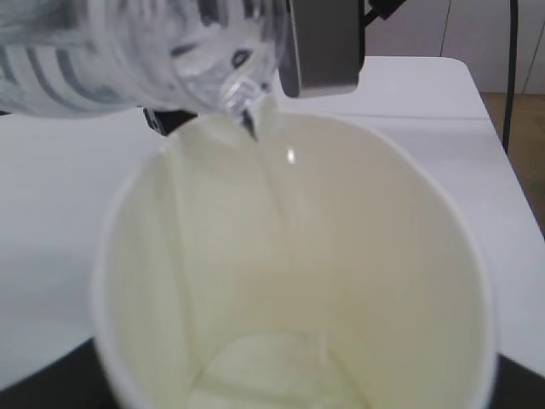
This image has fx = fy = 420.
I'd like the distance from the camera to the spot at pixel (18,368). 20.9 centimeters
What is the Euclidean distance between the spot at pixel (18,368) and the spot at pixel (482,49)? 185.1 centimeters
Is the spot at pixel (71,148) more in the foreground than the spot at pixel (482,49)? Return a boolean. True
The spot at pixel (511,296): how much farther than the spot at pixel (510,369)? 15.6 centimeters
